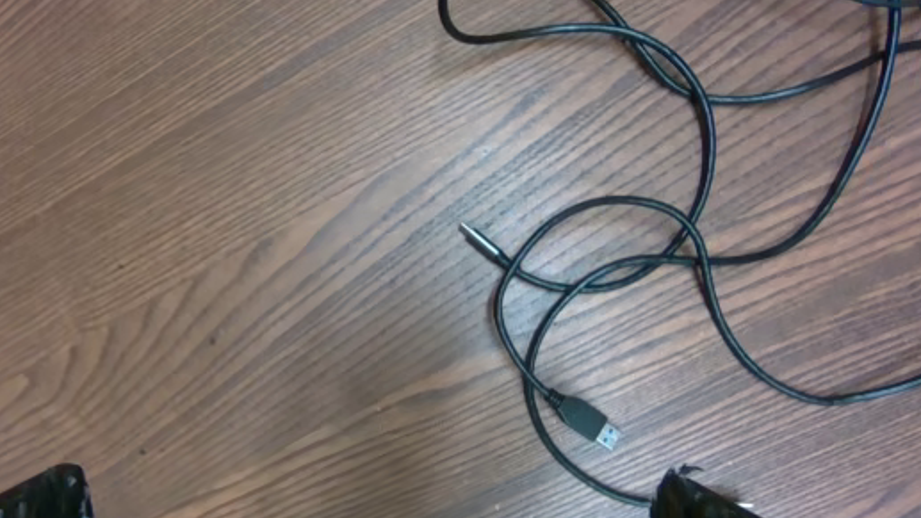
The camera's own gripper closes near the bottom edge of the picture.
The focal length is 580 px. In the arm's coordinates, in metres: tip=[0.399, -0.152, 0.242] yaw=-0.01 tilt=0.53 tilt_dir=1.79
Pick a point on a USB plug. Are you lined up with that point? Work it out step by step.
USB plug: at (581, 417)
Where the gripper would land: (433, 380)
Offset right in the picture ≈ 0.082 m
Offset up in the picture ≈ -0.019 m
Picture right, in the arm's axes = (cos(yaw), sin(yaw)) = (cos(-0.01), sin(-0.01)) = (1.000, -0.010)
Picture up, in the arm's axes = (-sin(yaw), cos(yaw)) = (0.010, 1.000)
Move = offset right × picture right + offset up × picture up = 0.082 × (1.000, -0.010) + (-0.019) × (0.010, 1.000) = (0.082, -0.020) m
Goal = tip + move = (0.399, -0.152) + (0.082, -0.020) = (0.481, -0.172) m
Distance to move = √(0.082² + (-0.020)²) = 0.084 m
Lined up (within 0.02 m)? 0.084 ≥ 0.02, so no
